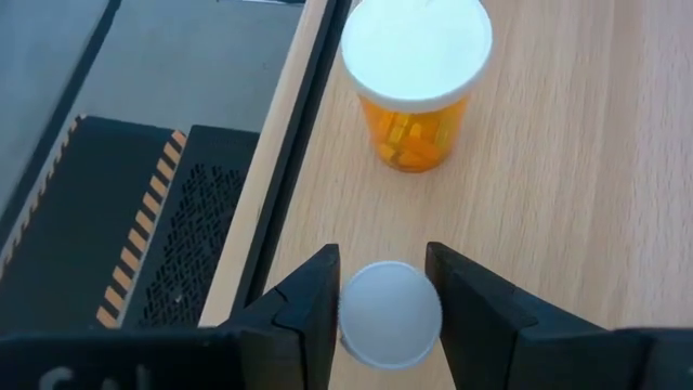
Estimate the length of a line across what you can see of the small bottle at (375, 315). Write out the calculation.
Physical size: about 2.4 cm
Endpoints: (339, 315), (442, 315)
Size in the image = 442 - 339 = 103 px
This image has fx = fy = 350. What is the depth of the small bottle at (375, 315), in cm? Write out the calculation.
Depth = focal length * physical size / size in the image = 350 * 2.4 / 103 = 8.2 cm
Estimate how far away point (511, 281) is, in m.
0.140
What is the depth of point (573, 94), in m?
0.159
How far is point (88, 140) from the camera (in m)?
1.288
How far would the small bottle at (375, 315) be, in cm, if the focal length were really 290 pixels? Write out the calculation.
Depth = focal length * physical size / size in the image = 290 * 2.4 / 103 = 6.8 cm
